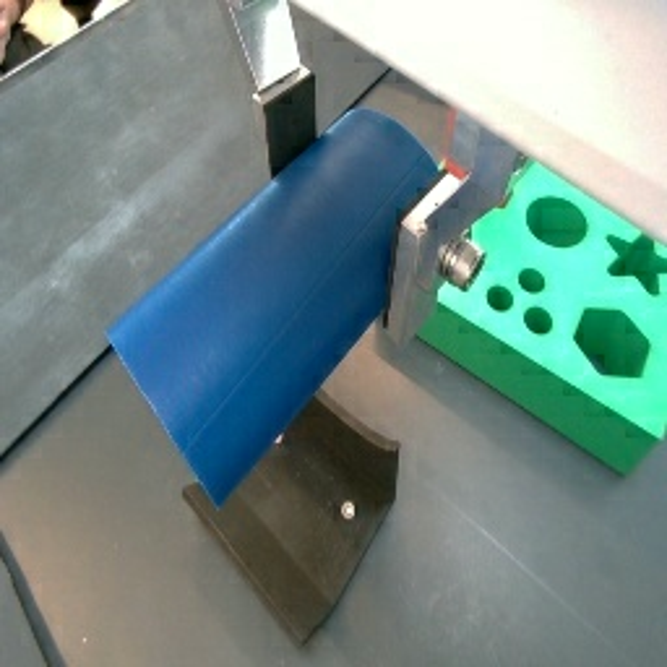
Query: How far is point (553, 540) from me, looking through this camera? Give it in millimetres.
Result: 292
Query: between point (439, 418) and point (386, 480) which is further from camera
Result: point (439, 418)
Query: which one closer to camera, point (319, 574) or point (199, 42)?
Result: point (319, 574)
